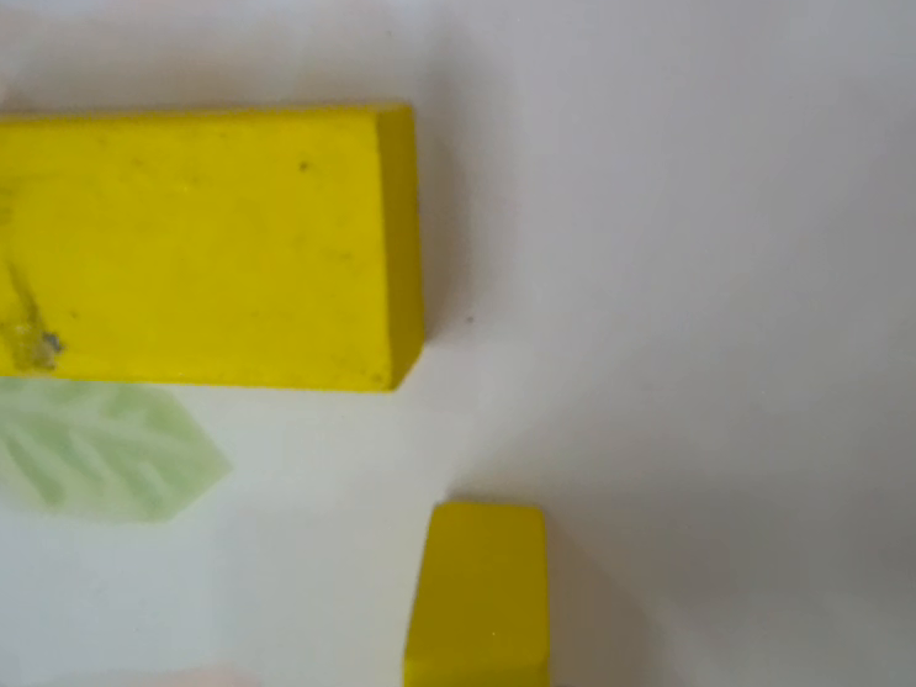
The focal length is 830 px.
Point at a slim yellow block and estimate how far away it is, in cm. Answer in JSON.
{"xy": [176, 246], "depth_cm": 10.0}
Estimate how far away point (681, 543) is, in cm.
11.3
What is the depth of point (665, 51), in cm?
9.9
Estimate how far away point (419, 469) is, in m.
0.118
